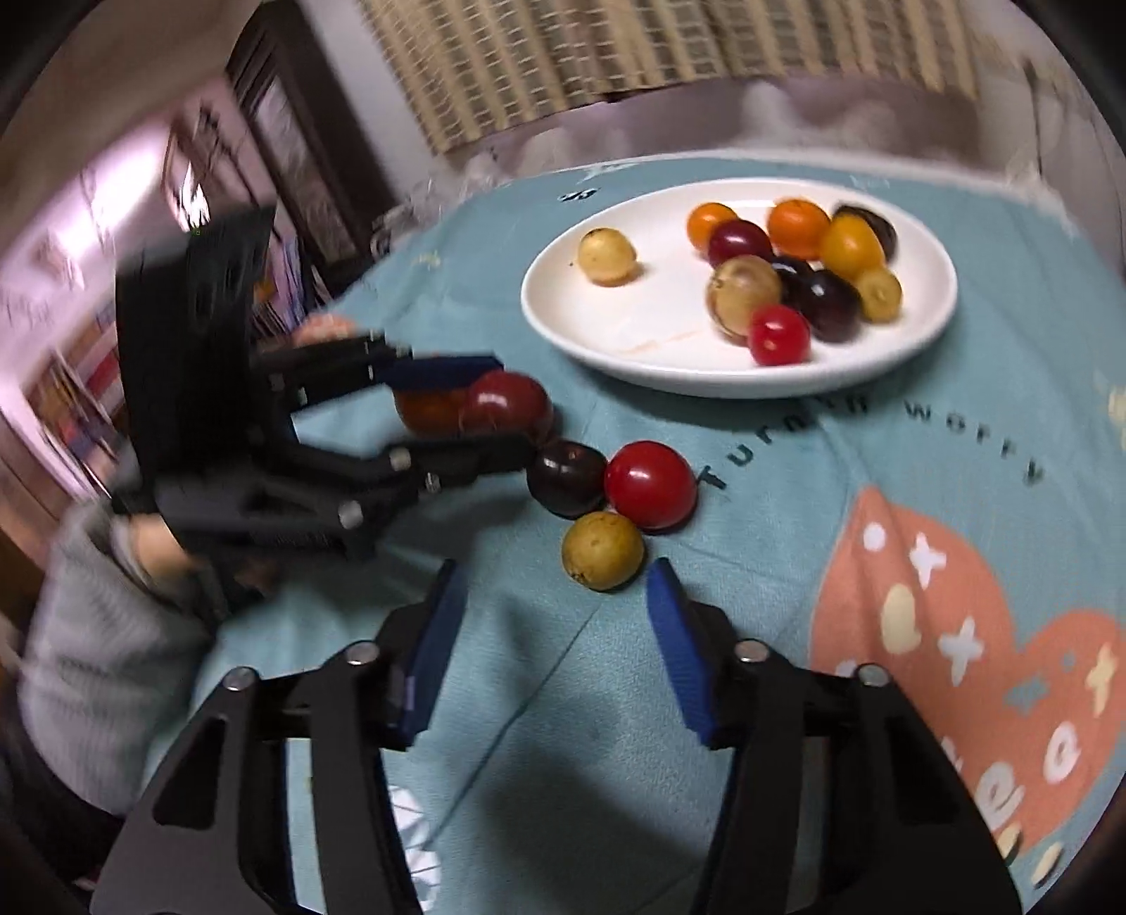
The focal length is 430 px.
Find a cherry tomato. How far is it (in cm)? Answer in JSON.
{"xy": [651, 484], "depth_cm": 13.9}
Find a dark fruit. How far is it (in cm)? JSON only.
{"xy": [564, 474], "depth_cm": 14.9}
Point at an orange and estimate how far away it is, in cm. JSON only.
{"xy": [795, 224], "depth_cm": 20.0}
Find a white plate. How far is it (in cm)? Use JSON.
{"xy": [647, 331], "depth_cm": 21.6}
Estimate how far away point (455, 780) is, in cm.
10.6
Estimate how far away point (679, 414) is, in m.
0.18
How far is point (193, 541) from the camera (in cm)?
9.4
